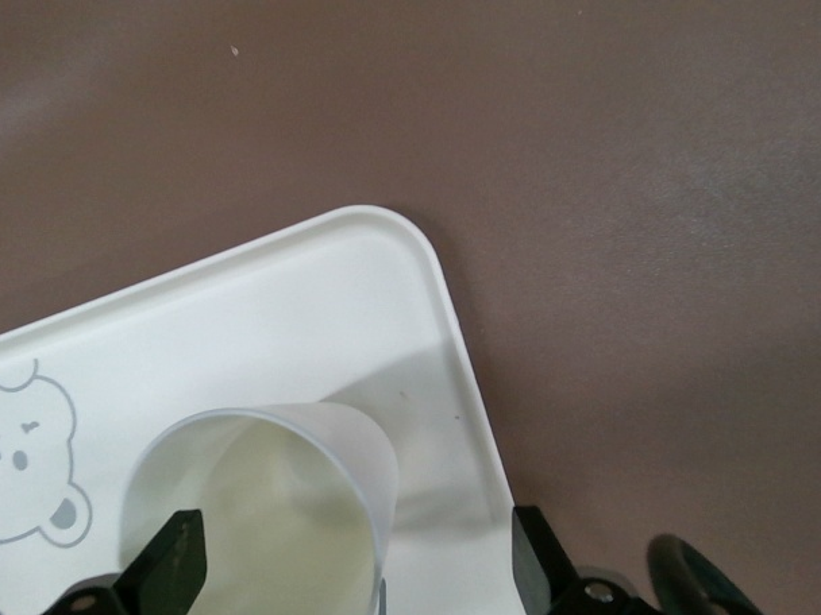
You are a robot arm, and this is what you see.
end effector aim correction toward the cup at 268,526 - Left by 0.038 m / down by 0.024 m
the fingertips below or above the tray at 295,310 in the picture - Below
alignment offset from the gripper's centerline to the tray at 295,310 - Left by 0.030 m / up by 0.059 m
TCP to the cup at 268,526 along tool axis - 0.039 m
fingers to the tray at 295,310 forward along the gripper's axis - 0.068 m
